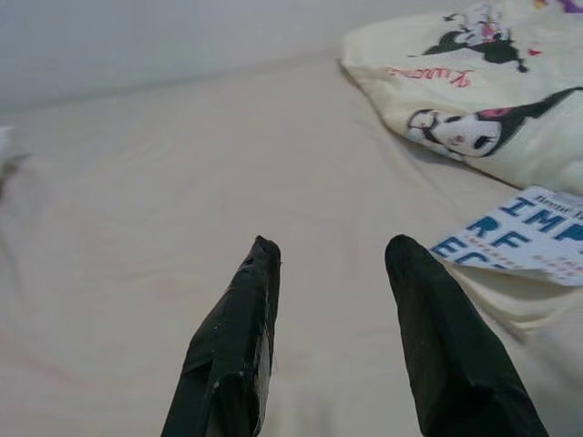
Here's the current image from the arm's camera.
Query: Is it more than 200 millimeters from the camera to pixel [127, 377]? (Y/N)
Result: Y
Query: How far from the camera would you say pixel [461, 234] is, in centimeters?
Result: about 46.8 centimeters
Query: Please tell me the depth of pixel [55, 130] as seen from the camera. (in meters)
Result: about 0.809 meters
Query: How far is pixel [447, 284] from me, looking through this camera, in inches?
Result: about 3.1 inches
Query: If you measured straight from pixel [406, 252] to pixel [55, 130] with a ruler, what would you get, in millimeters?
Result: about 922 millimeters
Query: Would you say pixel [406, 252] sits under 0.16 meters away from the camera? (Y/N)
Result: Y
